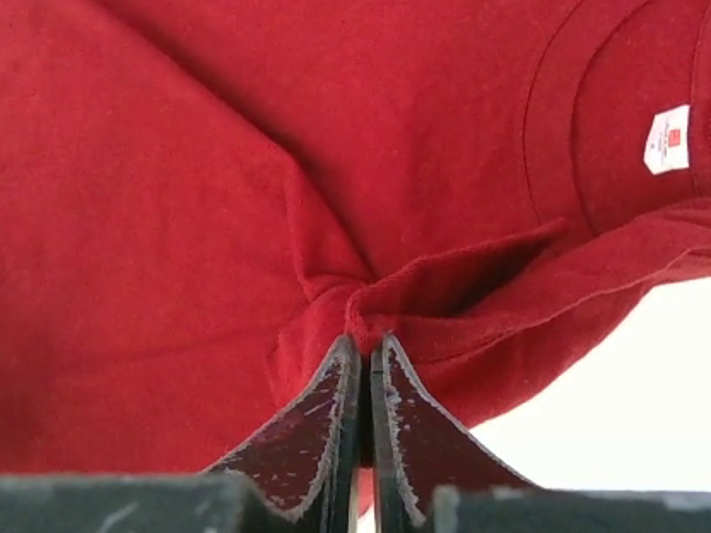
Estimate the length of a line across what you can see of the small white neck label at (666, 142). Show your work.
Real span ≈ 2.5 cm
Endpoints: (666, 111), (666, 171)
Apparent span = 171 − 111 = 60 px
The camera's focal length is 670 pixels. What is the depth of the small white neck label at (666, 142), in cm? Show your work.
Distance from the camera = focal length × real span / apparent span = 670 × 2.5 / 60 = 27.9 cm
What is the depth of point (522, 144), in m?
0.29
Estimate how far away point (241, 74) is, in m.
0.34
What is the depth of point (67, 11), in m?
0.38
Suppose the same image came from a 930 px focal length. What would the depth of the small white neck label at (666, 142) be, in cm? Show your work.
Distance from the camera = focal length × real span / apparent span = 930 × 2.5 / 60 = 38.8 cm
